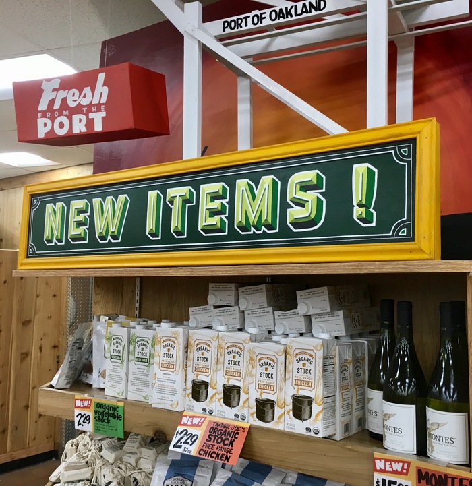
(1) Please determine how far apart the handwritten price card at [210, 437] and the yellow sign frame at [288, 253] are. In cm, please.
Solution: Approximately 43.2 cm.
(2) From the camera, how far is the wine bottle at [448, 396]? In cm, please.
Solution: 152.6 cm or so.
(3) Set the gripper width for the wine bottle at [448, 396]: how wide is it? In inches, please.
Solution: Roughly 3.1 in.
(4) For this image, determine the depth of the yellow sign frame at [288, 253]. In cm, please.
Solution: 157.0 cm or so.
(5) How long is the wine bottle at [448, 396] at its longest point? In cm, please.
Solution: 30.5 cm.
